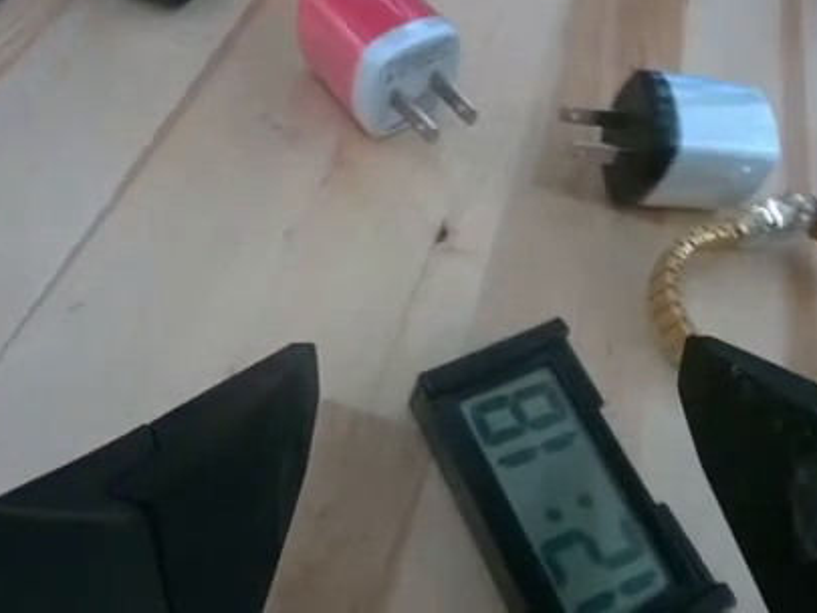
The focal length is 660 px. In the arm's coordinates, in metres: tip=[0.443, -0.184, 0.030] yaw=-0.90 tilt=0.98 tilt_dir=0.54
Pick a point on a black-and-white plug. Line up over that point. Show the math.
Black-and-white plug: at (684, 142)
Spot straight below the gripper: (480, 417)
Error right in the picture ≈ 0.049 m
Error up in the picture ≈ 0.065 m
Picture right, in the arm's axes = (cos(yaw), sin(yaw)) = (cos(-0.90), sin(-0.90)) = (0.622, -0.783)
Picture up, in the arm's axes = (-sin(yaw), cos(yaw)) = (0.783, 0.622)
Move = error right × picture right + error up × picture up = 0.049 × (0.622, -0.783) + 0.065 × (0.783, 0.622) = (0.081, 0.002) m
Target = tip + move = (0.443, -0.184) + (0.081, 0.002) = (0.524, -0.182) m
Length of the move = √(0.081² + 0.002²) = 0.081 m
Lined up already (within 0.02 m)? 0.081 ≥ 0.02, so no
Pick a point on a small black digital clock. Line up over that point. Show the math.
Small black digital clock: at (575, 491)
Spot straight below the gripper: (480, 417)
Error right in the picture ≈ 0.019 m
Error up in the picture ≈ -0.014 m
Picture right, in the arm's axes = (cos(yaw), sin(yaw)) = (cos(-0.90), sin(-0.90)) = (0.622, -0.783)
Picture up, in the arm's axes = (-sin(yaw), cos(yaw)) = (0.783, 0.622)
Move = error right × picture right + error up × picture up = 0.019 × (0.622, -0.783) + (-0.014) × (0.783, 0.622) = (0.001, -0.024) m
Target = tip + move = (0.443, -0.184) + (0.001, -0.024) = (0.444, -0.208) m
Length of the move = √(0.001² + (-0.024)²) = 0.024 m
Lined up already (within 0.02 m)? 0.024 ≥ 0.02, so no
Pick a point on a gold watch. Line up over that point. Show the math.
Gold watch: at (807, 281)
Spot straight below the gripper: (480, 417)
Error right in the picture ≈ 0.093 m
Error up in the picture ≈ 0.046 m
Picture right, in the arm's axes = (cos(yaw), sin(yaw)) = (cos(-0.90), sin(-0.90)) = (0.622, -0.783)
Picture up, in the arm's axes = (-sin(yaw), cos(yaw)) = (0.783, 0.622)
Move = error right × picture right + error up × picture up = 0.093 × (0.622, -0.783) + 0.046 × (0.783, 0.622) = (0.094, -0.044) m
Target = tip + move = (0.443, -0.184) + (0.094, -0.044) = (0.537, -0.228) m
Length of the move = √(0.094² + (-0.044)²) = 0.104 m
Lined up already (within 0.02 m)? 0.104 ≥ 0.02, so no
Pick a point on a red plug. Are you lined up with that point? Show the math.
Red plug: at (374, 51)
Spot straight below the gripper: (480, 417)
Error right in the picture ≈ -0.028 m
Error up in the picture ≈ 0.079 m
Picture right, in the arm's axes = (cos(yaw), sin(yaw)) = (cos(-0.90), sin(-0.90)) = (0.622, -0.783)
Picture up, in the arm's axes = (-sin(yaw), cos(yaw)) = (0.783, 0.622)
Move = error right × picture right + error up × picture up = -0.028 × (0.622, -0.783) + 0.079 × (0.783, 0.622) = (0.044, 0.071) m
Target = tip + move = (0.443, -0.184) + (0.044, 0.071) = (0.487, -0.113) m
Length of the move = √(0.044² + 0.071²) = 0.084 m
Lined up (within 0.02 m)? 0.084 ≥ 0.02, so no
